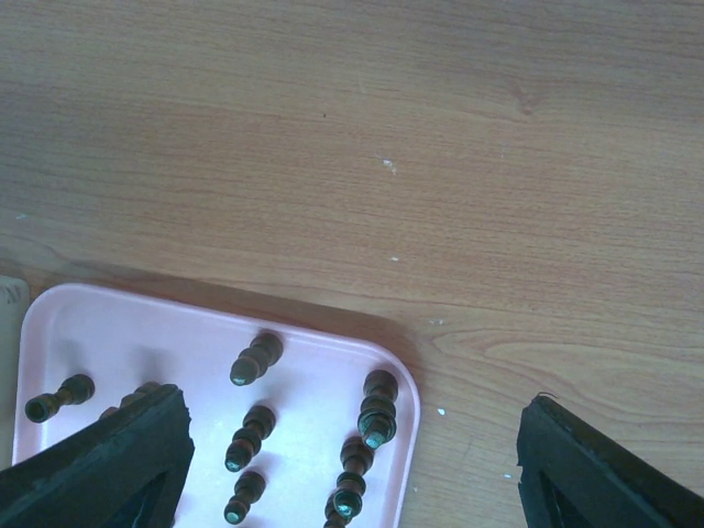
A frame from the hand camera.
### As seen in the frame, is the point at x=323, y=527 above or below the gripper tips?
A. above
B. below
B

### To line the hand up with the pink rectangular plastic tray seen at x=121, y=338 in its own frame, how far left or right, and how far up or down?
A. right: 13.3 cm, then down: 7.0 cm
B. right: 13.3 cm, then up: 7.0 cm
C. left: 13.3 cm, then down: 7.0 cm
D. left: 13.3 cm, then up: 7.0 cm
C

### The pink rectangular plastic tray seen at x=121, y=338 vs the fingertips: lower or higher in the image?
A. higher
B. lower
A

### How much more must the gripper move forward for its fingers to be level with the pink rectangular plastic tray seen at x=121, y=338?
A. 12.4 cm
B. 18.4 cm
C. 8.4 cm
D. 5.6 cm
A

